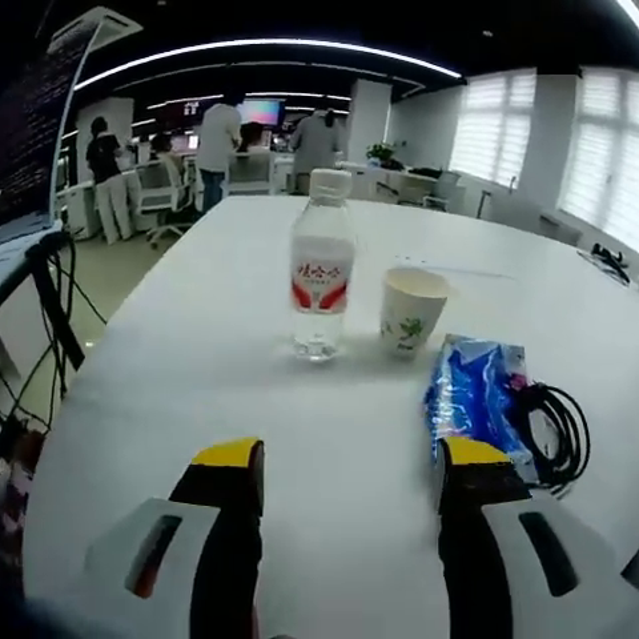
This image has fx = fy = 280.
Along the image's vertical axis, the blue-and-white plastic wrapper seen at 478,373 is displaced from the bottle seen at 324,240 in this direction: down.
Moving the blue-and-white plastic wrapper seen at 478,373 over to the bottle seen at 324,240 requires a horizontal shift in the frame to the left.
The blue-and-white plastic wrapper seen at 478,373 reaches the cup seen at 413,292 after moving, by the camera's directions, 2.4 inches left, 3.0 inches up and 0.9 inches forward.
